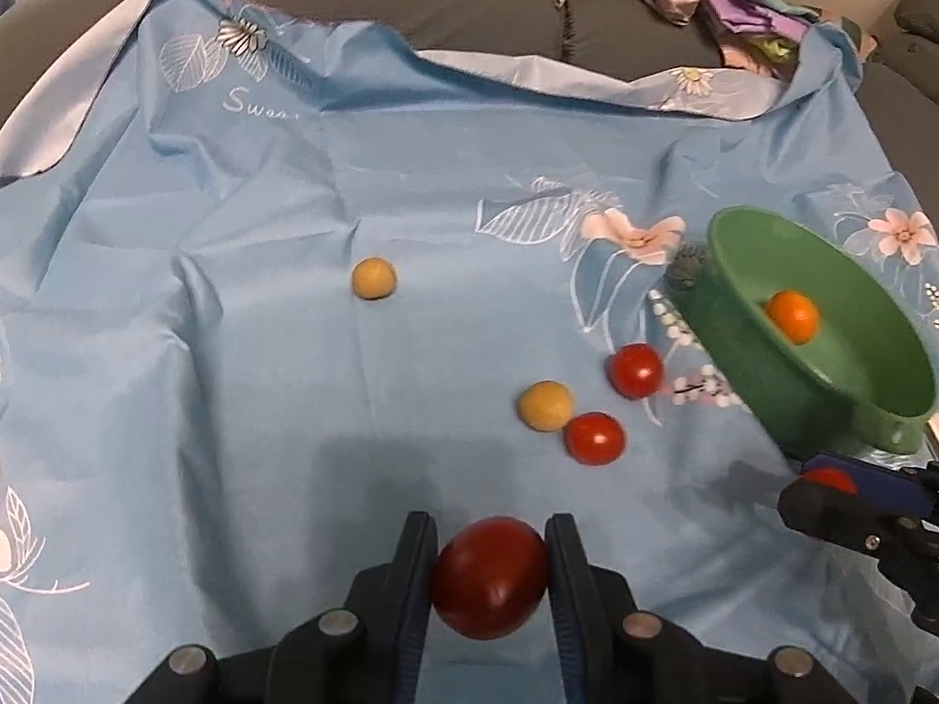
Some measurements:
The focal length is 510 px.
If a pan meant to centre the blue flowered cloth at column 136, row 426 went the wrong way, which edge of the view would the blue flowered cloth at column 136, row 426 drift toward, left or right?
left

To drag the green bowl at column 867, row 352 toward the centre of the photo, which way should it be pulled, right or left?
left

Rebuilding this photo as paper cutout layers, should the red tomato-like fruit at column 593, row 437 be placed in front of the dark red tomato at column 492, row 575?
no

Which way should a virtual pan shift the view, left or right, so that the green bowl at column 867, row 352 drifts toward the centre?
right

